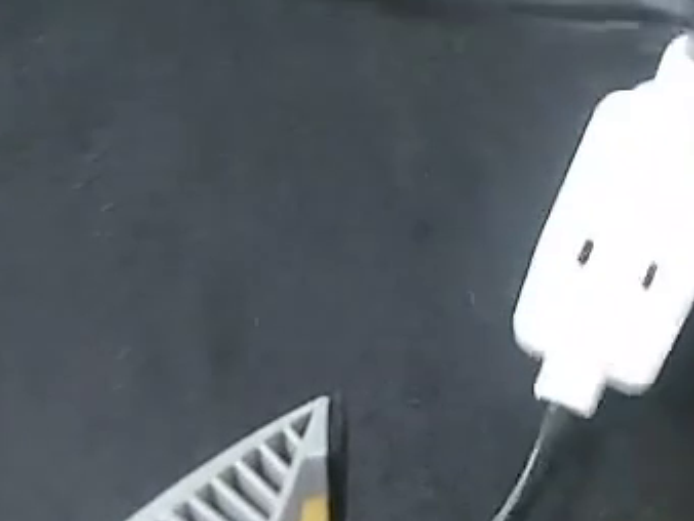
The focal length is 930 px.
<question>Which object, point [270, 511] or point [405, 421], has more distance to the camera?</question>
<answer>point [405, 421]</answer>
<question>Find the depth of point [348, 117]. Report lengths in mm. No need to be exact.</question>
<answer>201</answer>
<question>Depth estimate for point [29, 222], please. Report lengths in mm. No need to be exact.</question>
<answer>215</answer>
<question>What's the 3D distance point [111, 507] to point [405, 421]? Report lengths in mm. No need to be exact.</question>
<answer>65</answer>
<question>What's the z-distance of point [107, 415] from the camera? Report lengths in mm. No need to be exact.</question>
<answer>202</answer>
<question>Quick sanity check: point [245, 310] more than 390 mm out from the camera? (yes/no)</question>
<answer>no</answer>
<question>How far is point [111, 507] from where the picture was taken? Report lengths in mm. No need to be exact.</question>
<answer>199</answer>
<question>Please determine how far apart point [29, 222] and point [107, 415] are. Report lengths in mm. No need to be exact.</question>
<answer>48</answer>
